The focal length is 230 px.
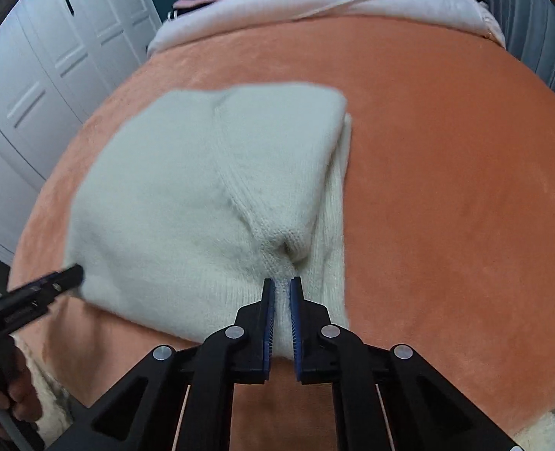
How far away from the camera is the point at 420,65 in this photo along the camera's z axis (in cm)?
30.4

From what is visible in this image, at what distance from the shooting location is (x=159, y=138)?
0.166m

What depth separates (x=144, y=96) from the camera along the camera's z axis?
0.432 m

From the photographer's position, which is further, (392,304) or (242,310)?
(392,304)

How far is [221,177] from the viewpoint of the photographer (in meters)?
0.134

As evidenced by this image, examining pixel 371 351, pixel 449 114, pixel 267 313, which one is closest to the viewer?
pixel 371 351

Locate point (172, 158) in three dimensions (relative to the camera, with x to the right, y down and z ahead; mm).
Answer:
(-75, -48, 151)

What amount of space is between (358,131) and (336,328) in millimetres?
214

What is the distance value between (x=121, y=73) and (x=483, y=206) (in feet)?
6.249

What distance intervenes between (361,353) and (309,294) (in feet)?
0.170

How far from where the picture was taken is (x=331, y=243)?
0.135 meters

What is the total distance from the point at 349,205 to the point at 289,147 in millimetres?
76

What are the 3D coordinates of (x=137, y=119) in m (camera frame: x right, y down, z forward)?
(-0.148, -0.112, 0.197)

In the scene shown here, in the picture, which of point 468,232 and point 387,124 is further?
point 387,124

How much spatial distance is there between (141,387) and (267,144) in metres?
0.137

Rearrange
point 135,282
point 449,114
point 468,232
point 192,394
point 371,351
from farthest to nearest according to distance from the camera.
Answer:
point 449,114 → point 468,232 → point 135,282 → point 371,351 → point 192,394

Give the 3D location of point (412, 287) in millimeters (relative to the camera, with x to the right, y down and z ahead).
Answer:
(94, 43, 141)

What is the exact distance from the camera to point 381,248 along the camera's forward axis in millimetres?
160

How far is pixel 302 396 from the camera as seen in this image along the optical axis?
0.120m

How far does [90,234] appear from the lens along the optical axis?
134mm

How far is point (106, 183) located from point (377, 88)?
13.32 inches

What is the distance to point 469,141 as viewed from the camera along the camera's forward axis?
195 mm

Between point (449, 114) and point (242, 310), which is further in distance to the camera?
point (449, 114)
